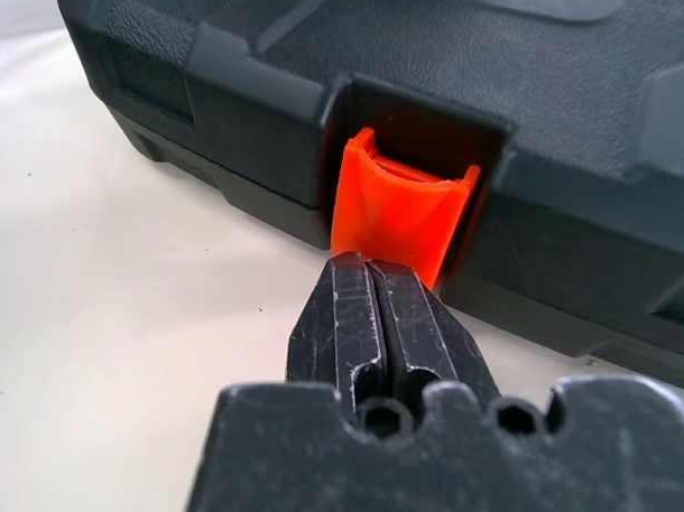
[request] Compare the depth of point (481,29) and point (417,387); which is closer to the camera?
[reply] Pretty sure it's point (417,387).
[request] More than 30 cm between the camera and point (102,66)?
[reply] No
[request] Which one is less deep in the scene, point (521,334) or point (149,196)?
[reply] Point (521,334), by the look of it.
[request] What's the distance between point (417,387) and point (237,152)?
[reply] Just about 7.9 cm.
